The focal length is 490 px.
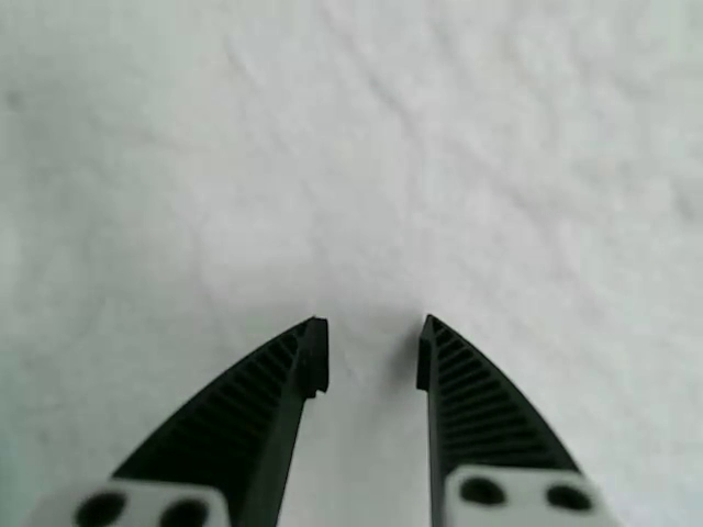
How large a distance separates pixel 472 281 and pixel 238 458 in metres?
0.071

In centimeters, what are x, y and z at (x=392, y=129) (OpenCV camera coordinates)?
(1.1, -3.4, 12.7)

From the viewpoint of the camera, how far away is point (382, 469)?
5.20 inches

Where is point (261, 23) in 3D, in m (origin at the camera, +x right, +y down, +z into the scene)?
(-0.023, -0.063, 0.131)

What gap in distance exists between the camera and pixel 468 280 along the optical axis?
4.99 inches

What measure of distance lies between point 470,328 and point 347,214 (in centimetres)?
4.3

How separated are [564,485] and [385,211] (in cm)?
7.5

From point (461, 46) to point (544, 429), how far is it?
3.59 inches

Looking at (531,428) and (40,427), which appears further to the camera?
(40,427)

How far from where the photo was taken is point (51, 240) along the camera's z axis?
5.57 inches

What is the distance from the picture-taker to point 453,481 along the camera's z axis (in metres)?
0.075

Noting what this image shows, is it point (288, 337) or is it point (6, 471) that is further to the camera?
point (6, 471)

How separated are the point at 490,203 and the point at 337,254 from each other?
0.135 feet

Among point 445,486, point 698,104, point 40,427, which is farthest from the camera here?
point 40,427

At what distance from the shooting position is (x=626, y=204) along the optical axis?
12.1 centimetres

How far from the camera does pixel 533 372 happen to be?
126 mm

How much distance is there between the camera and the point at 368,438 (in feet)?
0.434

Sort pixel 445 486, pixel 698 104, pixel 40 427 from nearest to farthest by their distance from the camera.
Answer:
1. pixel 445 486
2. pixel 698 104
3. pixel 40 427

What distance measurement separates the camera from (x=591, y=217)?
0.401 feet

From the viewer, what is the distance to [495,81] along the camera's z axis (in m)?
0.124

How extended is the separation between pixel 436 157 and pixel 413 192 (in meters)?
0.011

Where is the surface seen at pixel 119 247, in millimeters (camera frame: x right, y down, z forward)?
(-65, -4, 139)

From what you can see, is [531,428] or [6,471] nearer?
[531,428]
